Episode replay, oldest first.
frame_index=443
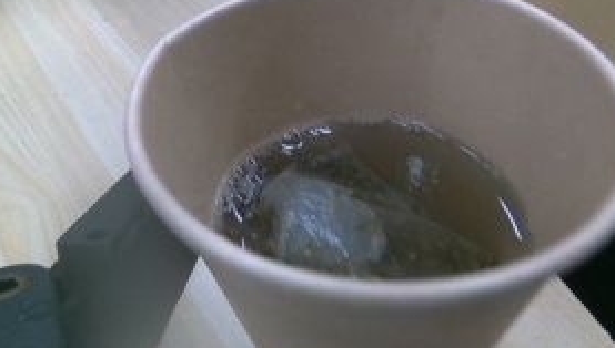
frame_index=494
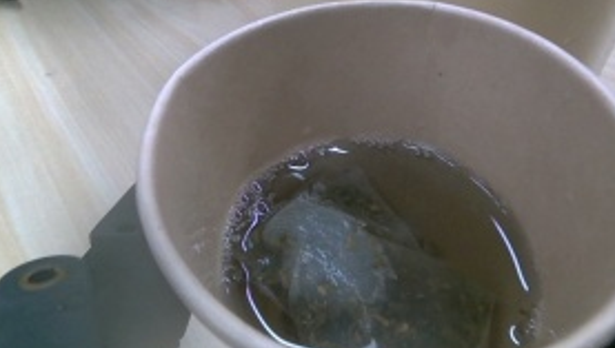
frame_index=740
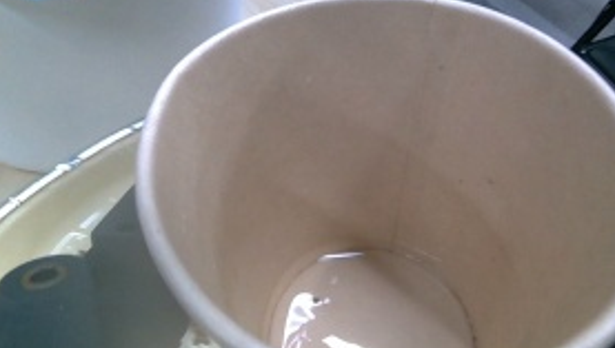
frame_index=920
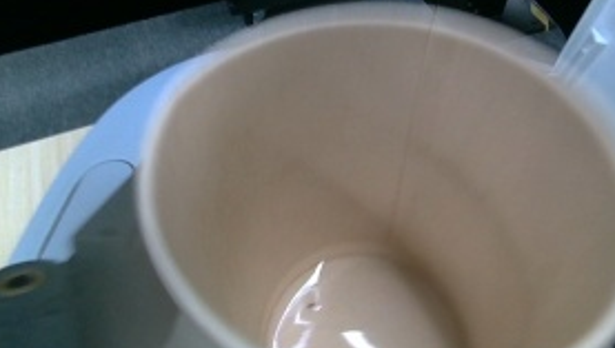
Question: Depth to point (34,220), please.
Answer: I'd estimate 150 mm.

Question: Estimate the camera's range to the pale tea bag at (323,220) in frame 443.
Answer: Estimated at 86 mm.

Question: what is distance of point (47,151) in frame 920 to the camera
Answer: 480 mm.

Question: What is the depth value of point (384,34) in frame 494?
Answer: About 112 mm from the camera.

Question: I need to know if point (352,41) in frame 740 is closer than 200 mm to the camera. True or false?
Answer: True.

